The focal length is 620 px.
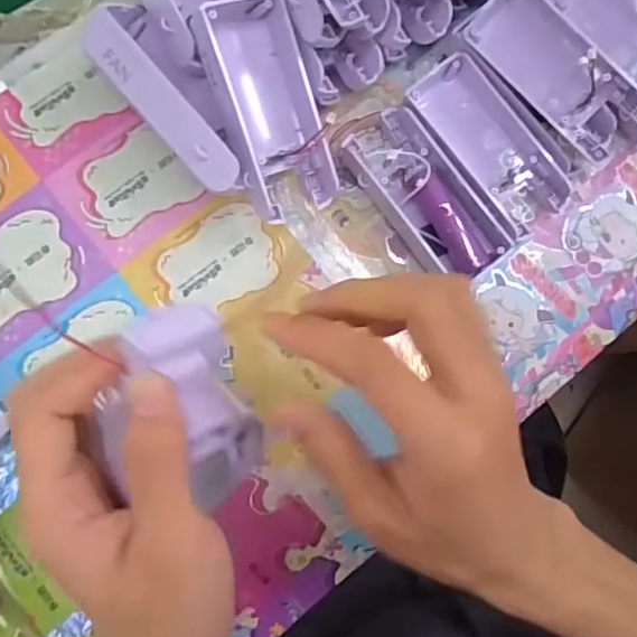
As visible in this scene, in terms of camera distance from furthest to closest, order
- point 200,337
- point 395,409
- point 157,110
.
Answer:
point 157,110 > point 200,337 > point 395,409

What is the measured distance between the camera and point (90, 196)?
365mm

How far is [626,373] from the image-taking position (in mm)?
917

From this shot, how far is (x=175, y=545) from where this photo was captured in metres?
0.213

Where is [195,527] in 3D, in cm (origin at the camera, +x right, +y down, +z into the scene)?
(-4.2, 7.2, 21.9)

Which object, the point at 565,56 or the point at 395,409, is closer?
the point at 395,409

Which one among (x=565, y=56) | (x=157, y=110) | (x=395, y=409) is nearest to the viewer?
(x=395, y=409)

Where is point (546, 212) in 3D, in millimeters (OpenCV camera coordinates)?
(141, -66, 375)

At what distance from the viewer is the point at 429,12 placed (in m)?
0.351

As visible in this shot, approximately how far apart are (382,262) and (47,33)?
0.786 feet

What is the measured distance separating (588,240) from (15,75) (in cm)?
35.1

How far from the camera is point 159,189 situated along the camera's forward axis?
36.9 cm

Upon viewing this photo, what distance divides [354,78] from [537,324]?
0.590 feet

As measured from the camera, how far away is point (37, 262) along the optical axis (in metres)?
0.361

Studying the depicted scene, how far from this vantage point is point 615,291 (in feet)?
1.236

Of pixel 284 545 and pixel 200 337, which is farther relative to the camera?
pixel 284 545

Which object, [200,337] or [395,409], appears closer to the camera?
[395,409]

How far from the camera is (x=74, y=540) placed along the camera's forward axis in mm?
216

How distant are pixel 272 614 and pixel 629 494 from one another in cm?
73.2

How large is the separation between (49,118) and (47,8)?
7.4 centimetres

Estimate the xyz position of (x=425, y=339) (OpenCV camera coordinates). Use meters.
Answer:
(0.038, 0.007, 0.218)

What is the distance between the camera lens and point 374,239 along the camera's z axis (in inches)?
14.54

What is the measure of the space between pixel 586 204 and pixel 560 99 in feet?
0.217
